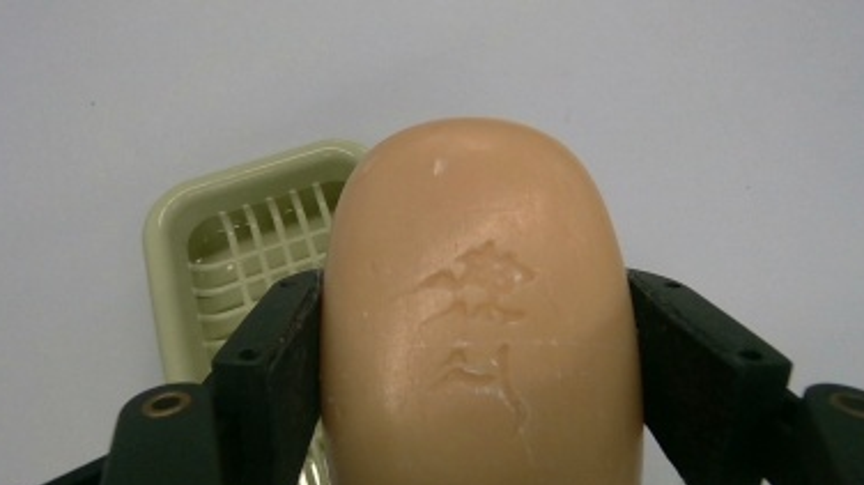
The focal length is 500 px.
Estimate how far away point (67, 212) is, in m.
0.202
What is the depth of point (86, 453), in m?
0.168
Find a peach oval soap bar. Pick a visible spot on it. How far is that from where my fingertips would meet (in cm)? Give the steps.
Where the fingertips would meet: at (463, 309), depth ≈ 11.4 cm
Peach oval soap bar: at (483, 419), depth ≈ 7.3 cm
Forward = object depth - fingertip depth = 7.3 - 11.4 = -4.1 cm
Right of the fingertips ≈ 0.0 cm
Down from the fingertips ≈ 1.3 cm
Straight-line distance = sqrt(forward^2 + right^2 + down^2) = sqrt((-4.1)^2 + 0.0^2 + 1.3^2) = 4.3 cm
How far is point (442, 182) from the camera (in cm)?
8.3
